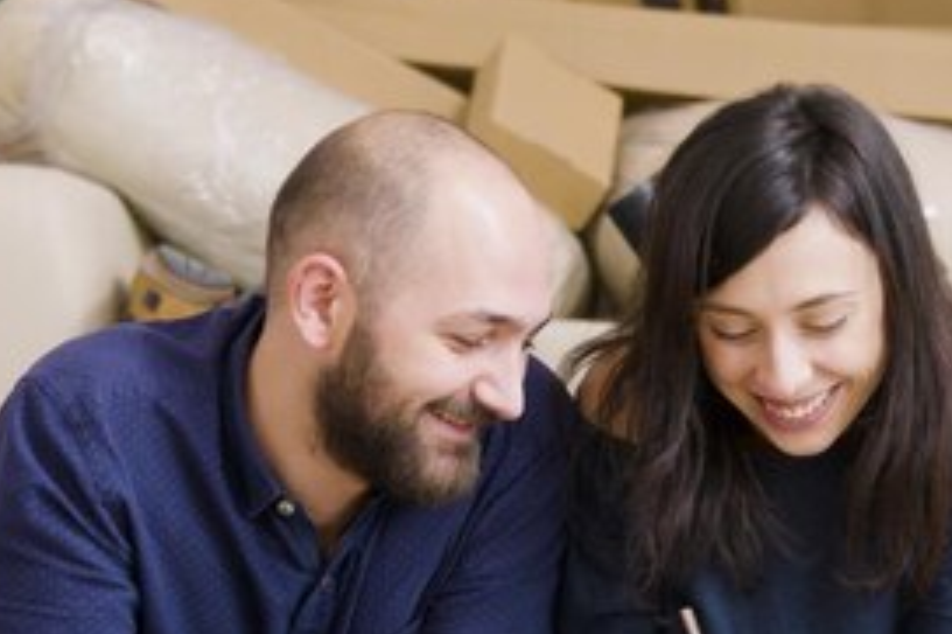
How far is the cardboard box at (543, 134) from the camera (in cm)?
343.2
